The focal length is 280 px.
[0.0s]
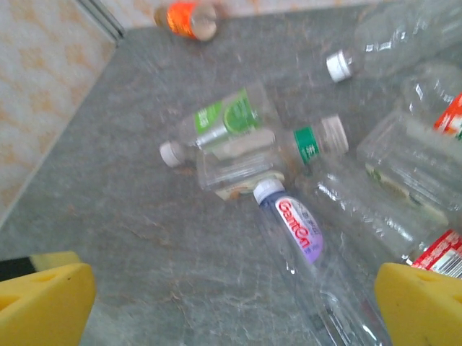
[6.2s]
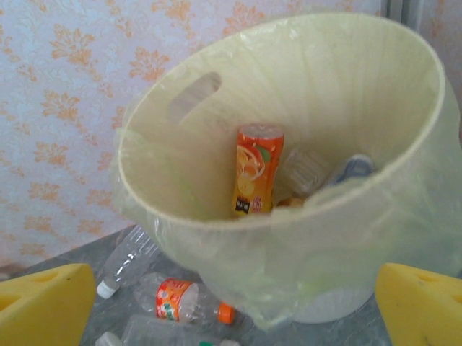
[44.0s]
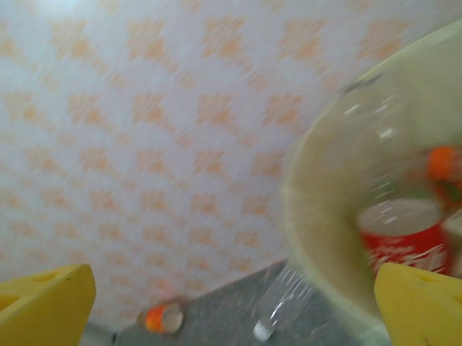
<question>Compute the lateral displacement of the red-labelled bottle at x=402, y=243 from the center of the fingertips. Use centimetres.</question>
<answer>12.7 cm right</answer>
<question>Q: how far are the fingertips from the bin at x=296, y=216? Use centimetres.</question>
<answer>15.0 cm</answer>
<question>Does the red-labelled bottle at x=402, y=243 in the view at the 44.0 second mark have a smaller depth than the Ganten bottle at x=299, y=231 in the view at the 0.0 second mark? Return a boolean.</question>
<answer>True</answer>
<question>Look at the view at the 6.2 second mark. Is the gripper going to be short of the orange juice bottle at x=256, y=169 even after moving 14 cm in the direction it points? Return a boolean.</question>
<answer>True</answer>
